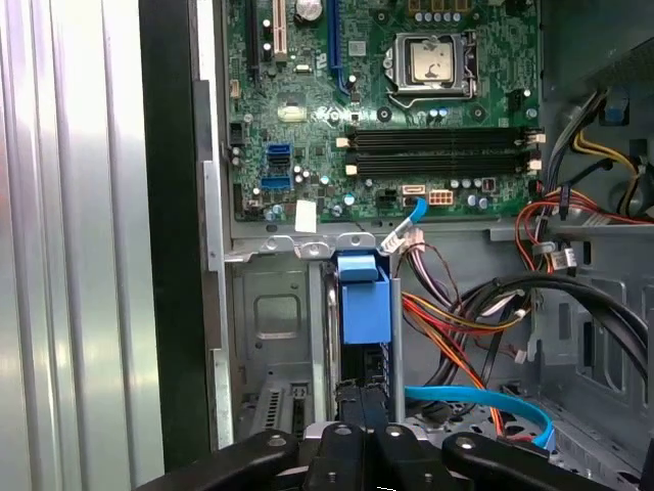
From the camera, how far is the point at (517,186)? 322 millimetres
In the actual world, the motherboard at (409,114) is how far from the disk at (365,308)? 196 millimetres
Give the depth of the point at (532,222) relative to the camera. 326 millimetres
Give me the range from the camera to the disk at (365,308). 178 millimetres
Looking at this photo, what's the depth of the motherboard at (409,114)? 315 millimetres
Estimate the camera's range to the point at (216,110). 163 millimetres
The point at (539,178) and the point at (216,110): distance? 267 millimetres
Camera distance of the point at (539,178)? 322 millimetres
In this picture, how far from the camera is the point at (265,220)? 312 millimetres
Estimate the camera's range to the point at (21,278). 322 millimetres
